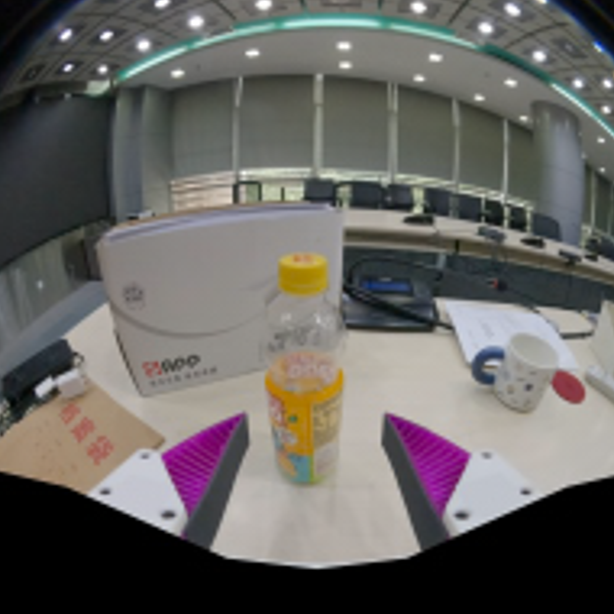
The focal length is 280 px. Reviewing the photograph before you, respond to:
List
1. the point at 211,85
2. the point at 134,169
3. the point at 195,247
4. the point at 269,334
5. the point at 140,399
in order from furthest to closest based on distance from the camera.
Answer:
the point at 211,85 > the point at 134,169 > the point at 140,399 > the point at 195,247 > the point at 269,334

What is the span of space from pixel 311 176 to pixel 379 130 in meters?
1.532

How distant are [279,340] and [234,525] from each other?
0.187 m

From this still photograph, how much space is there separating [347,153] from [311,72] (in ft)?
5.562

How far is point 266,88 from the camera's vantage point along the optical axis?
148.61 inches

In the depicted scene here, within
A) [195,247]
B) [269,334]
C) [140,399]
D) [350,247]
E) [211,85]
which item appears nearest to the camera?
[269,334]

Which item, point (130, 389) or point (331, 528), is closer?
point (331, 528)

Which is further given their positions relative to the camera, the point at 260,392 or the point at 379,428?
the point at 260,392

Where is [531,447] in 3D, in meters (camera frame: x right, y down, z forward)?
(0.282, 0.177, 0.232)

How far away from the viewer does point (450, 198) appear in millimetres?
4525

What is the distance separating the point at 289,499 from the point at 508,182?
6.889 m

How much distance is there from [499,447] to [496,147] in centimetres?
656.3

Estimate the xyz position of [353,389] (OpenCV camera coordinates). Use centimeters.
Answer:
(6.4, 11.2, 37.2)

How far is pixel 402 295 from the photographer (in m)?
0.538

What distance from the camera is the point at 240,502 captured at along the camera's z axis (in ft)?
0.716

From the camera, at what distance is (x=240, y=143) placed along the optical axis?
423.7cm

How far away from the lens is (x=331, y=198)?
14.486ft

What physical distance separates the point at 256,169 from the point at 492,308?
15.714 feet

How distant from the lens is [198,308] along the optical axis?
0.326 m

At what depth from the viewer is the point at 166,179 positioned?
4165 millimetres

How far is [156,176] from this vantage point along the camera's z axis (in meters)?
3.840

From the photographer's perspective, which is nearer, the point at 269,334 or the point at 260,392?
the point at 269,334

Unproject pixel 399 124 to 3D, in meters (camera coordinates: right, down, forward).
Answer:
(1.646, -3.360, 4.170)
